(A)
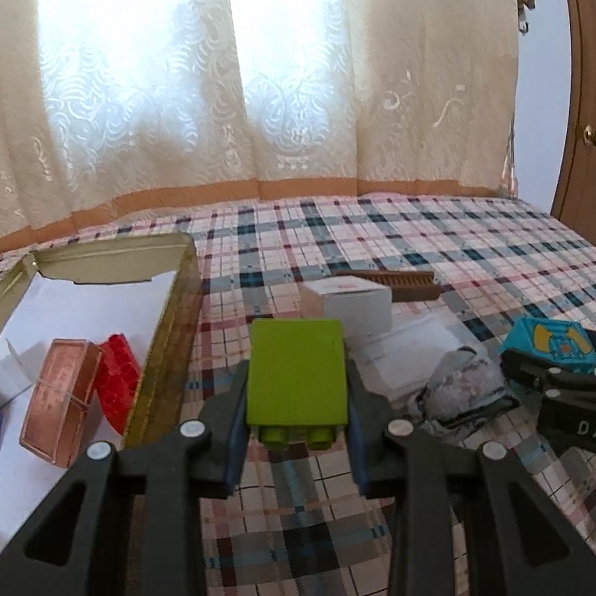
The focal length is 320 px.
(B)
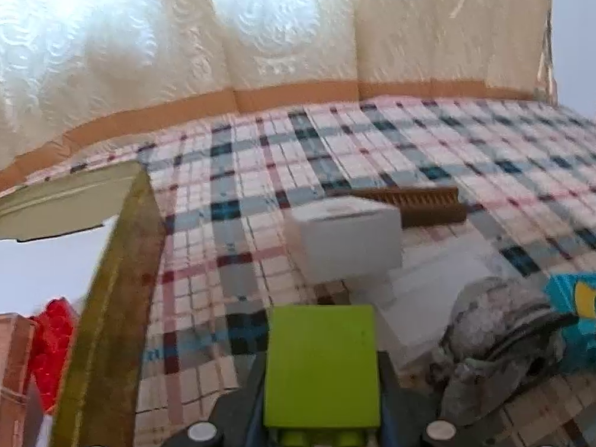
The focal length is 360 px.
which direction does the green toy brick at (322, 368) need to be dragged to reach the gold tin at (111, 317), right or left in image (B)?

Left

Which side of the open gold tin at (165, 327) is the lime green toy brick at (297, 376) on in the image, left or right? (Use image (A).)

Right

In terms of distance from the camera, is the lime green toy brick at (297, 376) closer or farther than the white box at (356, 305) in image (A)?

Closer

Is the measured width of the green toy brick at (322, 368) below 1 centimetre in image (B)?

No

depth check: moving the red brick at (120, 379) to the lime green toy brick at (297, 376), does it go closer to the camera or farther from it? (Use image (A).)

Closer

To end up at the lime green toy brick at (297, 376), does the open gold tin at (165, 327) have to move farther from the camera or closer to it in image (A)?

Closer

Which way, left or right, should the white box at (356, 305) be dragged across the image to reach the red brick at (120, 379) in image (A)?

Left

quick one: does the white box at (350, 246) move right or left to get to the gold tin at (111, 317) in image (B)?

Left

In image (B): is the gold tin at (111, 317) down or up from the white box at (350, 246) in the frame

Down

